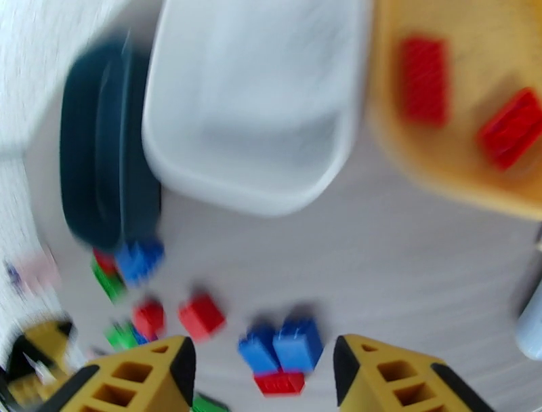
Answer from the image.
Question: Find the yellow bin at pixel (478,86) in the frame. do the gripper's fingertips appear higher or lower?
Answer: Lower

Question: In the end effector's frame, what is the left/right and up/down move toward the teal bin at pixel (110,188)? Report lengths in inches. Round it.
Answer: 8 in to the left and 2 in down

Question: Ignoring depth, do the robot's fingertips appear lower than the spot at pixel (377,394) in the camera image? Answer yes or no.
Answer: No

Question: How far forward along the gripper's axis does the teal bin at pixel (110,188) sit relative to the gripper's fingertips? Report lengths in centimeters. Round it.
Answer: 26 cm

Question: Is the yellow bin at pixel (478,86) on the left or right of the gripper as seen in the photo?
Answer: Right

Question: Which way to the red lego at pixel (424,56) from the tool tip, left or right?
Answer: Right

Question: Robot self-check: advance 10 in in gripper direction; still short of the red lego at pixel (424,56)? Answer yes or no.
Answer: No

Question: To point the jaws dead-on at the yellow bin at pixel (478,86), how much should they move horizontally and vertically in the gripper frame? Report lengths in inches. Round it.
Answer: 6 in to the right and 4 in up

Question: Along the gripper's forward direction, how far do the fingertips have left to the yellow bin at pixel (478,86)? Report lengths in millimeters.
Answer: 116 mm

